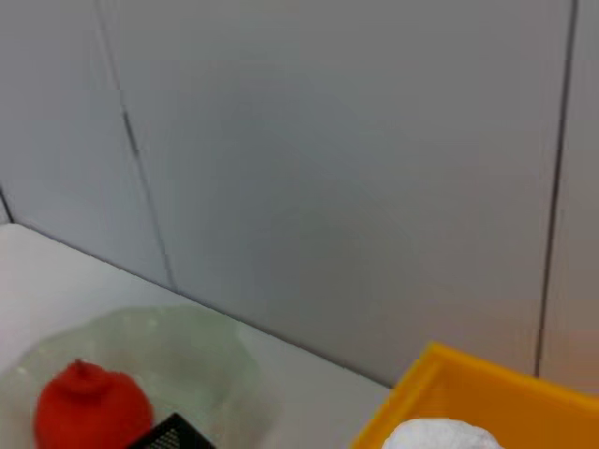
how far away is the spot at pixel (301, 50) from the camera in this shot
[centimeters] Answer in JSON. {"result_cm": 37.8}
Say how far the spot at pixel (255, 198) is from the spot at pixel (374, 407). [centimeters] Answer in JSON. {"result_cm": 19.7}
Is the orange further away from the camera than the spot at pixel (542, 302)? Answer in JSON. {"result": true}
